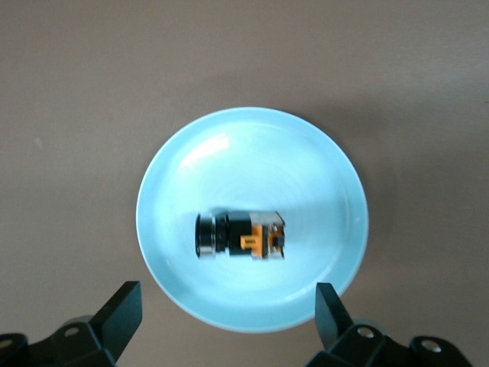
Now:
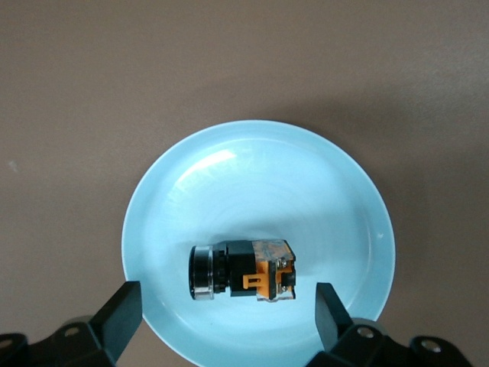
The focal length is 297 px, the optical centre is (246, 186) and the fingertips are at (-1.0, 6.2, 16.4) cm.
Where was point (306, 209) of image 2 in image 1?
[295, 186]
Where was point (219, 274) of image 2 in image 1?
[221, 237]
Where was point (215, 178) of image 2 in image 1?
[217, 157]
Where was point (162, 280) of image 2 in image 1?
[170, 246]
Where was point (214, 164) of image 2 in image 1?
[217, 145]
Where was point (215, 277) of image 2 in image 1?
[217, 240]
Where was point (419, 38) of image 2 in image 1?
[393, 43]
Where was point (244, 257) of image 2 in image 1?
[242, 223]
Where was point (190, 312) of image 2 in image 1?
[195, 273]
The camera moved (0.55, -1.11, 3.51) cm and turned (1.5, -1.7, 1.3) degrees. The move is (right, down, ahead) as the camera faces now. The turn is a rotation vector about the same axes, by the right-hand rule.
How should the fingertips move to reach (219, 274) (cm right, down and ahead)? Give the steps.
Match in image 1: (221, 237)
Lens distortion: small
With the camera's turn undone = (221, 237) rotated by (-1.5, 1.7, -1.3) degrees = (231, 245)
Parallax in y = 245 − 274 = -29 px
Pixels from centre = 245 − 186 = 59 px
Depth = (focal length × move down − pixels from centre × move ahead) / parallax = (297 × (-1.11) − 59 × 3.51) / (-29) = (-329.67 − 207.09) / (-29) = -536.76 / (-29) = 18.5 cm
Right of the camera = (x − centre x) × depth / focal length = (219 − 246) × 18.5 / 297 = -1.7 cm
Down from the camera = (y − centre y) × depth / focal length = (274 − 186) × 18.5 / 297 = 5.5 cm
From the fingertips = (right, down, depth) − fingertips = (-1.7, 5.5, 18.5) − (-1.0, 6.2, 16.4) = (-0.7, -0.7, 2.1) cm
Between the fingers? no
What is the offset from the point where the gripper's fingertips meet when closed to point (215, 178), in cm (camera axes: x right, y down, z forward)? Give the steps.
Match in image 1: (217, 157)
Lens distortion: small
With the camera's turn undone = (217, 157) rotated by (-1.5, 1.7, -1.3) degrees = (225, 165)
Parallax in y = 165 − 178 = -13 px
Pixels from centre = 165 − 186 = -21 px
Depth = (focal length × move down − pixels from centre × move ahead) / parallax = (297 × (-1.11) − (-21) × 3.51) / (-13) = (-329.67 − (-73.71)) / (-13) = -255.96 / (-13) = 19.7 cm
Right of the camera = (x − centre x) × depth / focal length = (215 − 246) × 19.7 / 297 = -2.1 cm
Down from the camera = (y − centre y) × depth / focal length = (178 − 186) × 19.7 / 297 = -0.5 cm
From the fingertips = (right, down, depth) − fingertips = (-2.1, -0.5, 19.7) − (-1.0, 6.2, 16.4) = (-1.1, -6.7, 3.3) cm
Between the fingers? no
